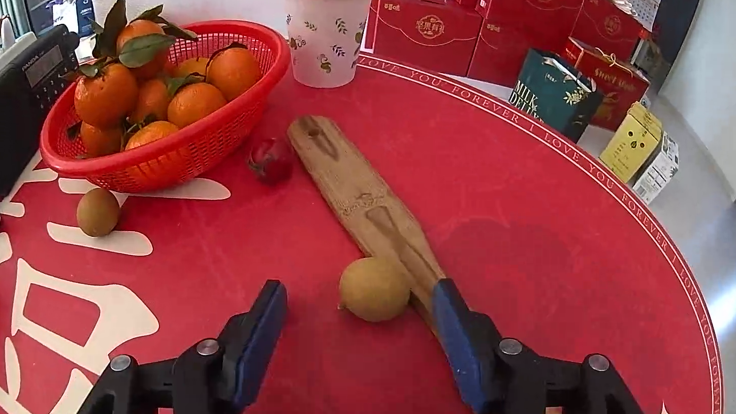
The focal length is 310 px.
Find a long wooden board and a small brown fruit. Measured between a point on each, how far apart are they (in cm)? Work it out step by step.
Long wooden board: at (371, 212), depth: about 14.9 cm
Small brown fruit: at (374, 288), depth: about 11.2 cm
Difference across the image: about 2.7 cm
Depth difference = 14.9 - 11.2 = 3.7 cm
Straight-line distance = sqrt(difference across the image^2 + depth difference^2) = sqrt(2.7^2 + 3.7^2) = 4.6 cm
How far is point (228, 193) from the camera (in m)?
0.16
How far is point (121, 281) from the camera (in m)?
0.12
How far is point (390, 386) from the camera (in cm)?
10.8
